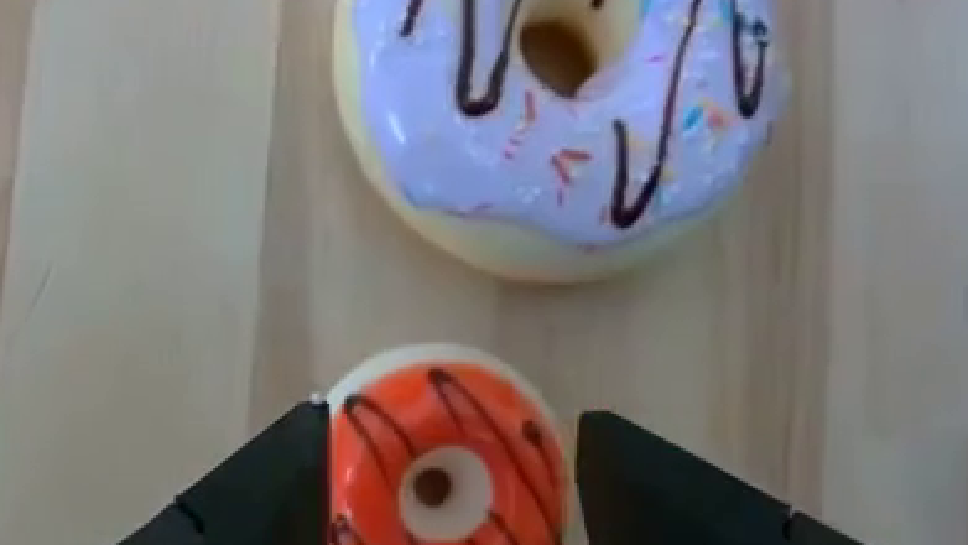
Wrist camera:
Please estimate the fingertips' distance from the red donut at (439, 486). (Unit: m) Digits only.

0.028

